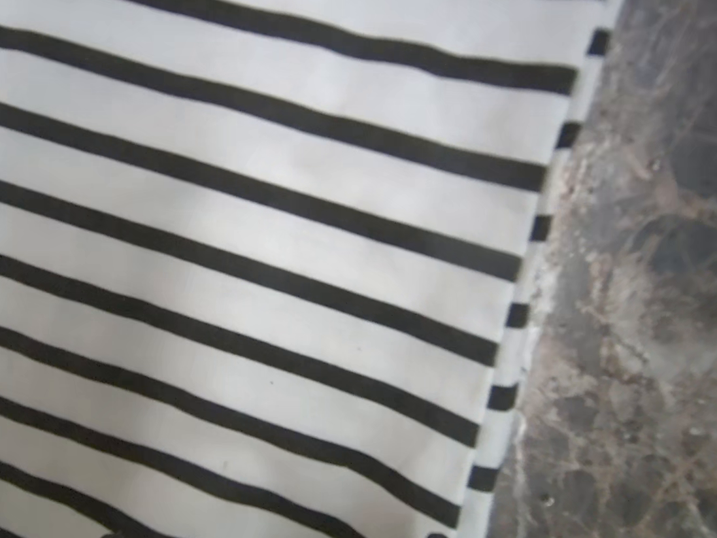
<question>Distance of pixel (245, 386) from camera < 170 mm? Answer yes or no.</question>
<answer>yes</answer>
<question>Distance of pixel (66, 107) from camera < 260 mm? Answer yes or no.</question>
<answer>yes</answer>
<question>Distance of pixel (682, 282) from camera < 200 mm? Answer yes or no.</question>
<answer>yes</answer>
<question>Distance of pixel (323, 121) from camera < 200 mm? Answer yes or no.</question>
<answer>yes</answer>
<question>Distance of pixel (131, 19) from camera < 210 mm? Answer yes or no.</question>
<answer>yes</answer>
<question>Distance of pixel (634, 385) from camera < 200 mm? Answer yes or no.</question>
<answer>yes</answer>
